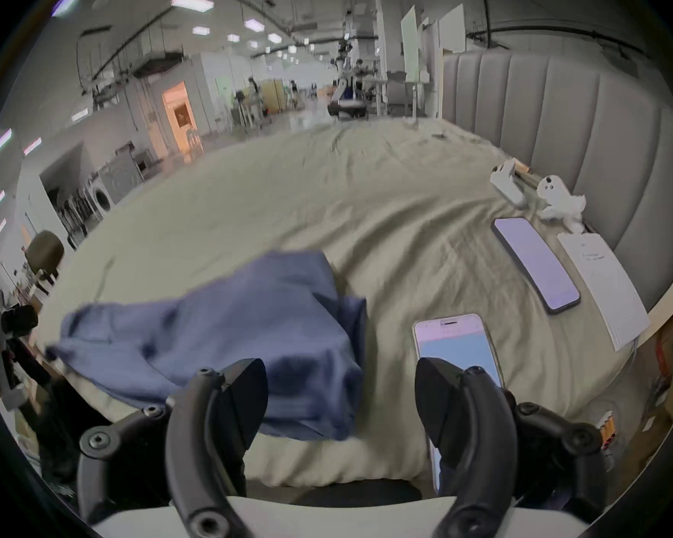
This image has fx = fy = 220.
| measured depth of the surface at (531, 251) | 0.21 m |
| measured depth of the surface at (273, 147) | 0.68 m |
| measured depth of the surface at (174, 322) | 0.23 m |
